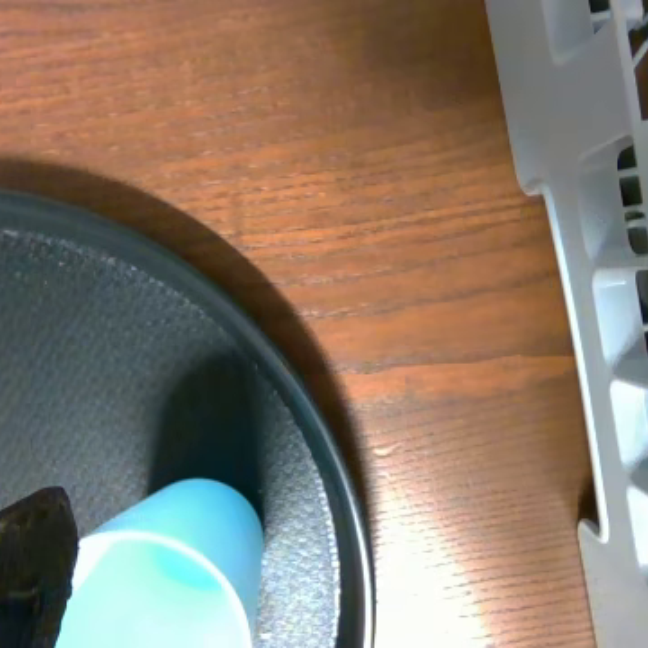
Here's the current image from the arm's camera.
Operator: If this photo were flipped top to bottom, which half would the blue cup at pixel (166, 578) appear in, right or left?
Robot: left
Operator: Suppose the planner mirrors the frame horizontally. Which side, right or left, holds the shallow black tray at pixel (121, 389)?
Robot: right
Operator: If one sentence says the shallow black tray at pixel (121, 389) is not left of centre and another says the shallow black tray at pixel (121, 389) is not right of centre, which sentence is correct, the second or the first?
Robot: the second
